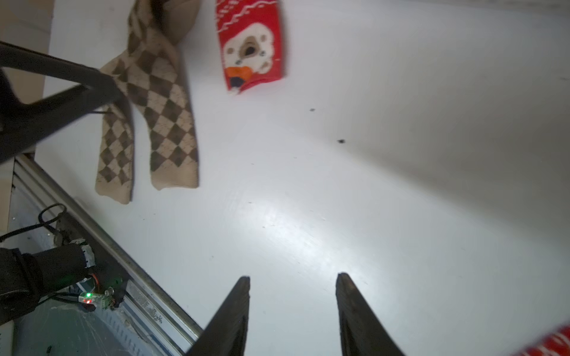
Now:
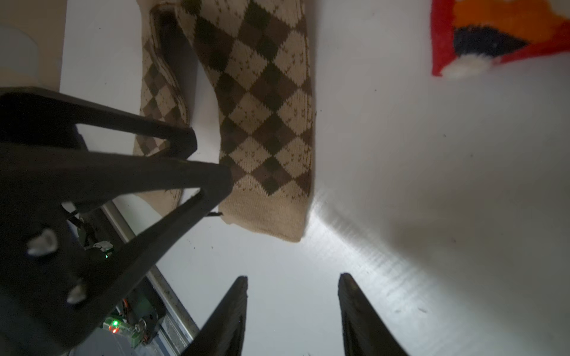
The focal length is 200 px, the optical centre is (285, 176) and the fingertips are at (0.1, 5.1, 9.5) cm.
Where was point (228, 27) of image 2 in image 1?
[143, 85]
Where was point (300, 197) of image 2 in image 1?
[191, 162]
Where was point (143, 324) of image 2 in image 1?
[111, 290]
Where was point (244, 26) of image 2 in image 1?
[151, 84]
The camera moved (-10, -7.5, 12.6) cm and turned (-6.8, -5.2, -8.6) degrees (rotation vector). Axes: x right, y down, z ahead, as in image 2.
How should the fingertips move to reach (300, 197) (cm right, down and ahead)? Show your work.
Match in image 1: (191, 162)
Lens distortion: small
With the camera's turn undone = (191, 162) rotated by (6.8, 5.2, 8.6) degrees = (216, 126)
Disparity in x = 216 - 300 = -84 px
Pixels from centre = 216 - 285 = -69 px
Depth = (focal length * move right - pixels from centre * move ahead) / disparity = (200 * (-10) - (-69) * 12.6) / (-84) = (-2000 - (-869.4)) / (-84) = -1130.6 / (-84) = 13.5 cm
Right of the camera = (x - centre x) * depth / focal length = (300 - 285) * 13.5 / 200 = 1.0 cm
Down from the camera = (y - centre y) * depth / focal length = (197 - 176) * 13.5 / 200 = 1.4 cm
Offset = (right, down, depth) - fingertips = (1.0, 1.4, 13.5) - (0.1, 5.1, 9.5) = (0.9, -3.7, 4.0) cm
Between the fingers? no
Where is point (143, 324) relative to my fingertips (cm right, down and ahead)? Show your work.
Match in image 1: (111, 290)
Lens distortion: small
With the camera's turn undone = (111, 290) rotated by (6.8, 5.2, 8.6) degrees = (136, 232)
Disparity in y = 232 - 324 = -92 px
Pixels from centre = 232 - 176 = 56 px
Depth = (focal length * move down - pixels from centre * move ahead) / disparity = (200 * (-7.5) - 56 * 12.6) / (-92) = (-1500 - 705.6) / (-92) = -2205.6 / (-92) = 24.0 cm
Right of the camera ≈ -17.1 cm
Down from the camera ≈ 16.7 cm
Offset = (right, down, depth) - fingertips = (-17.1, 16.7, 24.0) - (0.1, 5.1, 9.5) = (-17.2, 11.6, 14.5) cm
Between the fingers? no
